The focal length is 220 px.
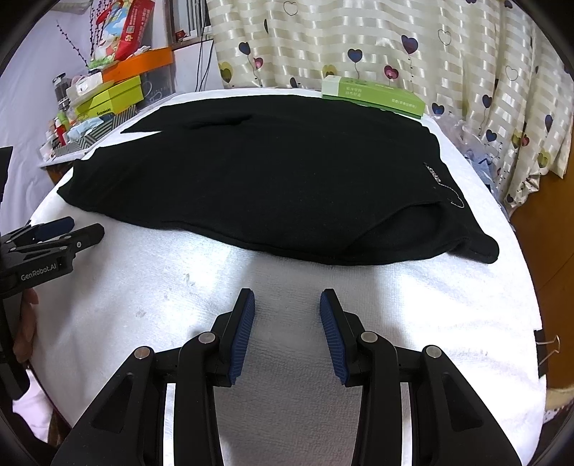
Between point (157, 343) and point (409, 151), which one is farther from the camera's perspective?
point (409, 151)

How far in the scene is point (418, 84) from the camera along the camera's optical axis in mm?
441

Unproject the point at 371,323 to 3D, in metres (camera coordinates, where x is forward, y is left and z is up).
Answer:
(0.114, -0.049, -0.046)

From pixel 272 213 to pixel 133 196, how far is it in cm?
15.1

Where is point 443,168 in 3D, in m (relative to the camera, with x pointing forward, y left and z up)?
(0.214, -0.197, 0.093)

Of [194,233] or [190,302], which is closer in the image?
[190,302]

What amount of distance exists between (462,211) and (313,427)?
0.20m

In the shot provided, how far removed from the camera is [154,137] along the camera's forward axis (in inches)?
10.99

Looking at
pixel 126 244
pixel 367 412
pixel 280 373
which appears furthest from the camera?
pixel 126 244

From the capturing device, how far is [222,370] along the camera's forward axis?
6.6 cm

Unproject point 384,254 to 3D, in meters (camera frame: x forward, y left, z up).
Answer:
(0.134, -0.064, -0.008)

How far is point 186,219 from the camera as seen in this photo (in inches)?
6.21

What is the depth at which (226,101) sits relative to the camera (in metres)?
0.38

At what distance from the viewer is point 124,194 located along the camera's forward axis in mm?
190

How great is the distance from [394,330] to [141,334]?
15.2 centimetres

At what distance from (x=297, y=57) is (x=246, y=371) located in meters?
0.70

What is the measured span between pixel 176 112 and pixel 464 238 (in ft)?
1.68

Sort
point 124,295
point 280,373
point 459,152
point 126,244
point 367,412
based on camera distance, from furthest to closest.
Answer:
point 459,152 → point 126,244 → point 124,295 → point 280,373 → point 367,412

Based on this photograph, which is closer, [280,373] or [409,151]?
[280,373]

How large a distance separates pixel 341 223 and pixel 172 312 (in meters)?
0.12

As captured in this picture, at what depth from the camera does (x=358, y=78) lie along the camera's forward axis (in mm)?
486

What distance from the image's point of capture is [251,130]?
249 millimetres

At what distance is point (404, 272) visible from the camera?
134mm
